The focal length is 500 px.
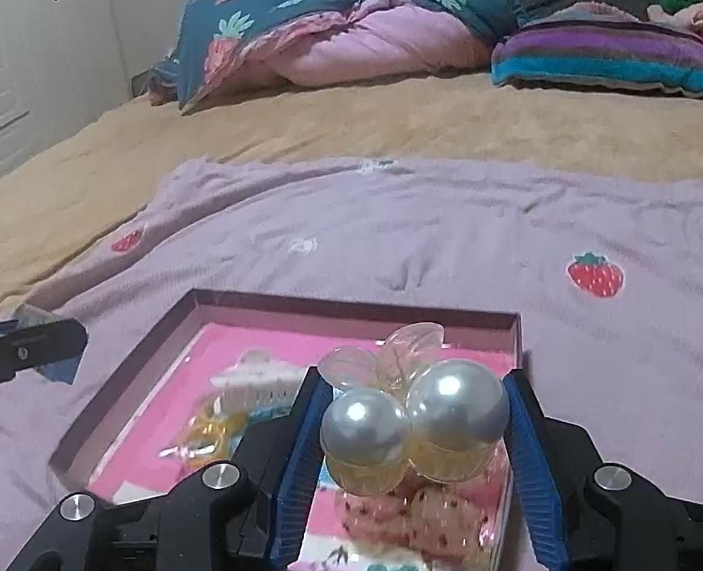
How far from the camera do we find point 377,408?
102mm

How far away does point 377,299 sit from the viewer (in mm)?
462

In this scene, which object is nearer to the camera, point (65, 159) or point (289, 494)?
point (289, 494)

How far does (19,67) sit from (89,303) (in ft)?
7.440

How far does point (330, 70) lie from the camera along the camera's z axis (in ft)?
4.074

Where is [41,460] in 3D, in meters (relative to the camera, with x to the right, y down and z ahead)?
(-0.269, 0.150, 0.344)

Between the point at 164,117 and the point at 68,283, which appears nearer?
the point at 68,283

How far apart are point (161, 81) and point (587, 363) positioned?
157.9cm

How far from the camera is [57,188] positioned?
0.984m

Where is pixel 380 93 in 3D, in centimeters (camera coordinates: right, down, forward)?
(6.3, -47.8, 116.5)

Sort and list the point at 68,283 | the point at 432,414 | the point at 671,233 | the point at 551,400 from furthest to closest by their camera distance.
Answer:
the point at 68,283
the point at 671,233
the point at 551,400
the point at 432,414

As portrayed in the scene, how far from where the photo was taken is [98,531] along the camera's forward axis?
2.51 inches

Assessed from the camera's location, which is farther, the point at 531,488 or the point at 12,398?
the point at 12,398

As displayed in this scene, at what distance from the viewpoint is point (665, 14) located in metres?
1.365

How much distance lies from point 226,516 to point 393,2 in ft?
4.718

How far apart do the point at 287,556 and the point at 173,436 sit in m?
0.324

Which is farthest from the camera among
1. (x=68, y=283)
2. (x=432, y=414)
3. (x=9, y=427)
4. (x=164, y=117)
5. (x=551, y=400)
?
(x=164, y=117)

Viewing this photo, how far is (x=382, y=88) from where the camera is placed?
119.9 cm

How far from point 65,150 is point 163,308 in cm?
111.8

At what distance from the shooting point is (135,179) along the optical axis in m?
0.914

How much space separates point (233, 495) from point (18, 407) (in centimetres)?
46.0

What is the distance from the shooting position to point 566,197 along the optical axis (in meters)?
0.570

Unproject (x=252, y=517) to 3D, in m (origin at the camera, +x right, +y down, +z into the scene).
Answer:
(-0.017, 0.037, 0.072)
